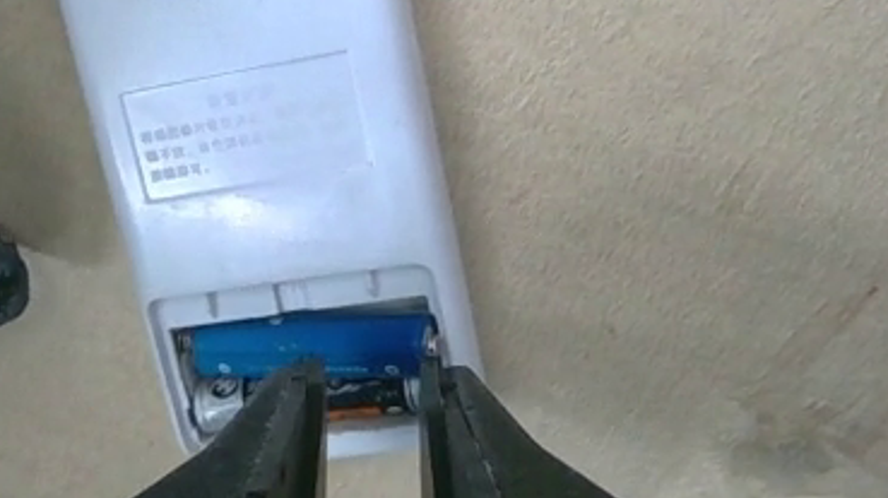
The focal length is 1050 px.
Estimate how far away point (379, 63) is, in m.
0.15
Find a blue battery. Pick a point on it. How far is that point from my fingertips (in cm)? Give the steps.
Where the fingertips would meet: pixel (374, 375), depth: about 14.8 cm
Blue battery: pixel (371, 345), depth: about 16.9 cm
Ahead = object depth - fingertip depth = 16.9 - 14.8 = 2.1 cm
Right of the fingertips: about -0.1 cm
Down from the fingertips: about -0.1 cm
Total distance = sqrt(ahead^2 + right^2 + down^2) = sqrt(2.1^2 + (-0.1)^2 + (-0.1)^2) = 2.1 cm
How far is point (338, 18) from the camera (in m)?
0.15
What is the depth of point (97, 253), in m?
0.19
